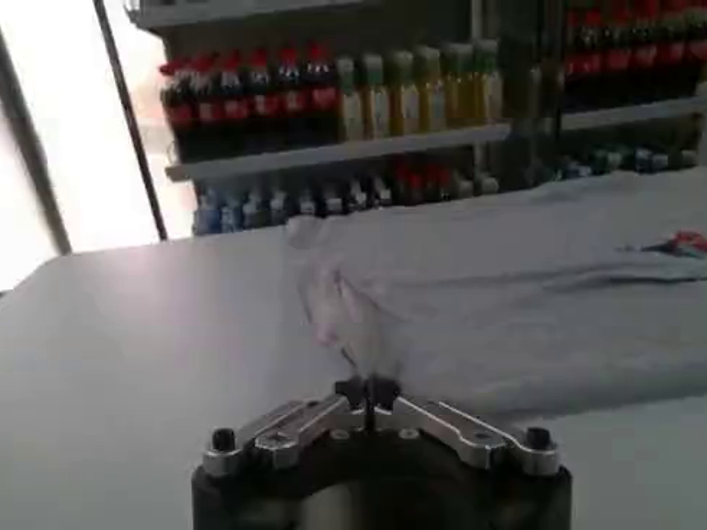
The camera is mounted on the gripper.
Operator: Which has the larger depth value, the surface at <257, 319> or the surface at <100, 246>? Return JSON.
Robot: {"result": "surface at <100, 246>"}
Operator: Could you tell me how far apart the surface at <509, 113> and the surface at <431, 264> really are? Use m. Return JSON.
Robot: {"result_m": 0.994}
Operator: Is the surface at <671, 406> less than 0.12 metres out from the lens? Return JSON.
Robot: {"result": false}
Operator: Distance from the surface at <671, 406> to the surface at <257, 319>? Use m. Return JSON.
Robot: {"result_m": 0.247}
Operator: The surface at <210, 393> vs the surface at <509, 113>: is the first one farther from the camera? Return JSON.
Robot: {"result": false}
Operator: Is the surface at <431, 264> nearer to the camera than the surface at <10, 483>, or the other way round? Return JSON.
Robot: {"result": "surface at <10, 483>"}
